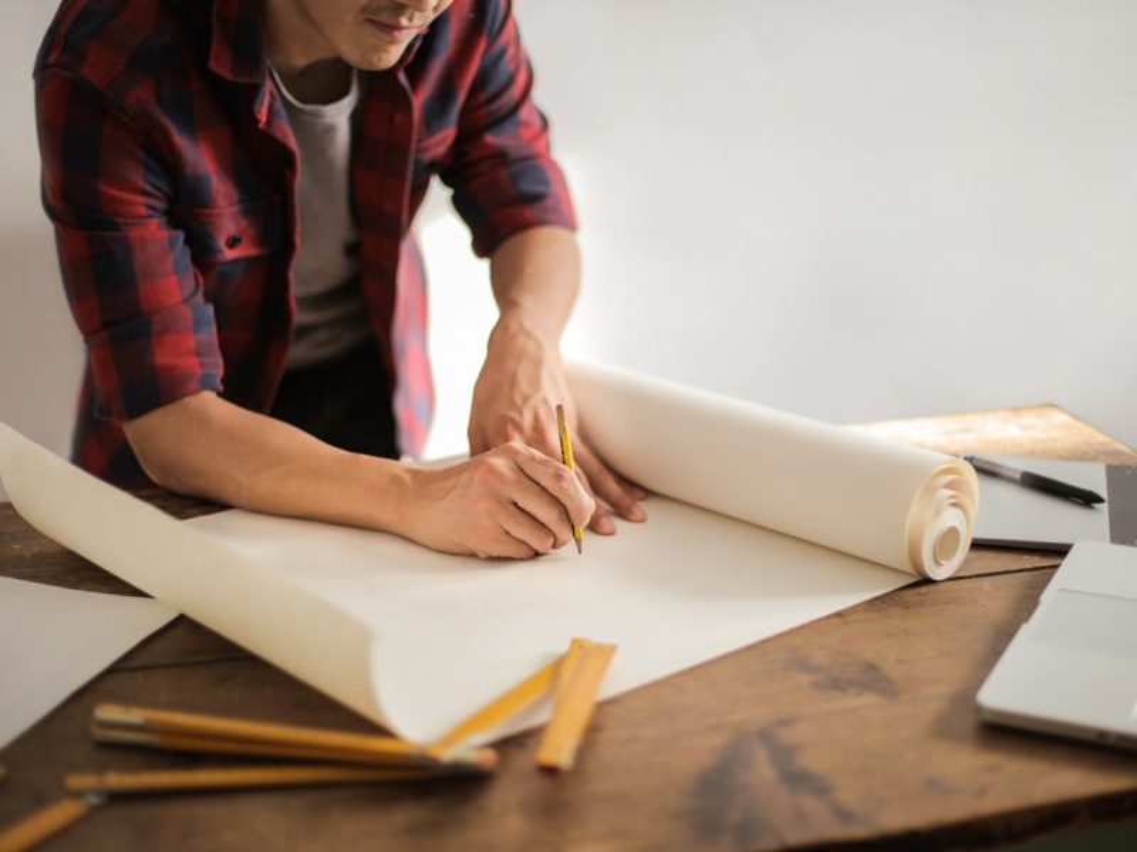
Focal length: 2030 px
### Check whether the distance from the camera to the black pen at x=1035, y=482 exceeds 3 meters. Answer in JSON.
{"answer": false}

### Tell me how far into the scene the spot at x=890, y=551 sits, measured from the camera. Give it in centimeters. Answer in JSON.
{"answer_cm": 143.6}

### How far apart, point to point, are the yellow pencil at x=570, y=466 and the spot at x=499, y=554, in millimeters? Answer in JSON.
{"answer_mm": 103}

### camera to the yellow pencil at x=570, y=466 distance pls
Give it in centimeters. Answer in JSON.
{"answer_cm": 152.8}

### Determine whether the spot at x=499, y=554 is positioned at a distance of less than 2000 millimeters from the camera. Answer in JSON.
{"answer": true}

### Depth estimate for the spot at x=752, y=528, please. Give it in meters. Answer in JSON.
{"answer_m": 1.531}

